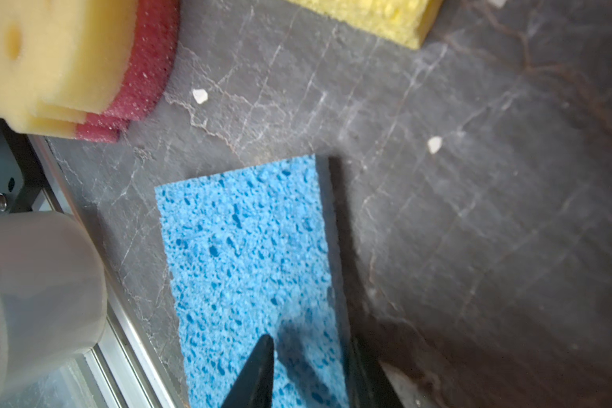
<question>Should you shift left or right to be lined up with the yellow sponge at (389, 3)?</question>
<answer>Pretty sure it's right.</answer>
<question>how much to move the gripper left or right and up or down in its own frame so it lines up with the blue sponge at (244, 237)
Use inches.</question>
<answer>In the end effector's frame, pointing the fingers straight at the blue sponge at (244, 237) calls for a shift of 0.9 in to the left and 1.3 in up.</answer>
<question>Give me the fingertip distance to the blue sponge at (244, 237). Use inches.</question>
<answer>The blue sponge at (244, 237) is 1.8 in away.</answer>
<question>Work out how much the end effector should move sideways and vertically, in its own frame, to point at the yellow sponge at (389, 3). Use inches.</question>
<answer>It's 0.9 in to the right and 4.0 in up in the gripper's frame.</answer>
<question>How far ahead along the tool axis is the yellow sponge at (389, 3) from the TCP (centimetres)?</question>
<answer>About 2.8 cm.</answer>
